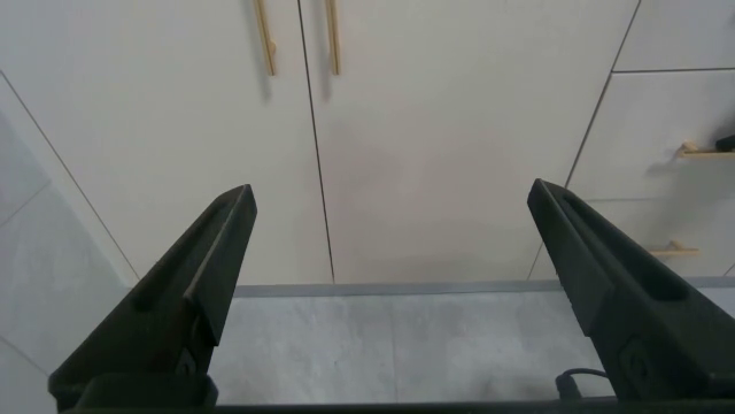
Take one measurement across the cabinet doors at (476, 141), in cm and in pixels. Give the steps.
Physical span: about 38.6 cm
Endpoints: (320, 141), (579, 141)
Span in pixels = 579 - 320 = 259 px
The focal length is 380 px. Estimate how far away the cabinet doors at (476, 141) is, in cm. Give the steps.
Depth = focal length * physical span / span in pixels = 380 * 38.6 / 259 = 56.6 cm
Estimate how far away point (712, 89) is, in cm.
51.0
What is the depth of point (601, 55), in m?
0.477
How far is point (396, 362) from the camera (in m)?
0.748
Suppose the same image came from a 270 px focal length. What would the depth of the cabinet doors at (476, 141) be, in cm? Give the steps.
Depth = focal length * physical span / span in pixels = 270 * 38.6 / 259 = 40.2 cm
